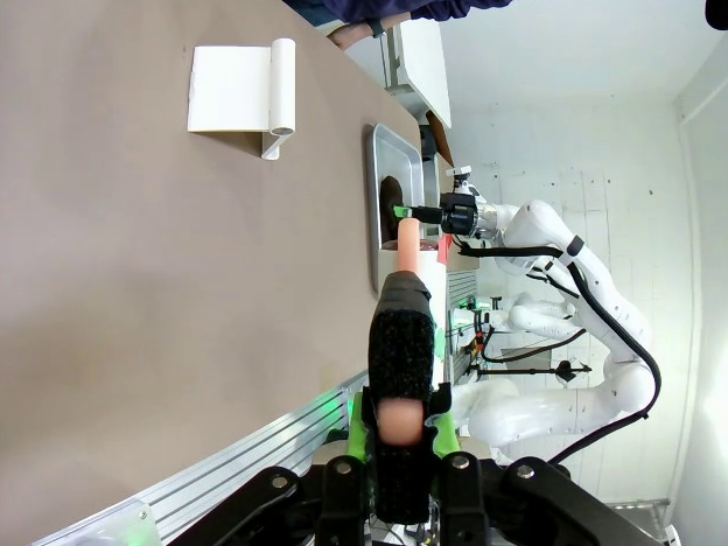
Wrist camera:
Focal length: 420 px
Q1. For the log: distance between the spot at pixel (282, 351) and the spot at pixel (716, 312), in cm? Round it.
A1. About 348 centimetres

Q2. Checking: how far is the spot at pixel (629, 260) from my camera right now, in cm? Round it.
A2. About 311 centimetres

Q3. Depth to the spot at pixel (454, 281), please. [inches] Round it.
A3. About 88 inches

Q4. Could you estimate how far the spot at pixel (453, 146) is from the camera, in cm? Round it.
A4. About 373 centimetres

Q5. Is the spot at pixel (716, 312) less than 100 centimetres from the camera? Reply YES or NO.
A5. NO

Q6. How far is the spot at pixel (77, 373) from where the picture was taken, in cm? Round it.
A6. About 27 centimetres

